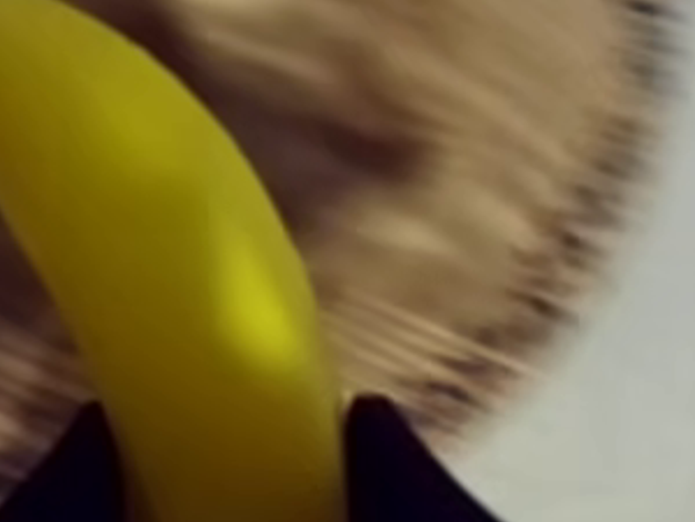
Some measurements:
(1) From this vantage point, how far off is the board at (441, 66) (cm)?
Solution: 24.7 cm
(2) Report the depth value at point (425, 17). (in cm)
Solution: 24.2 cm
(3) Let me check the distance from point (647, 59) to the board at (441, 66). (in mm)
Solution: 70 mm
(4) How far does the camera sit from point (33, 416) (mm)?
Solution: 228 mm
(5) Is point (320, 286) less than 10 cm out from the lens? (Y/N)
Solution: N
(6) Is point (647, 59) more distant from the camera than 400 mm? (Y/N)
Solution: N
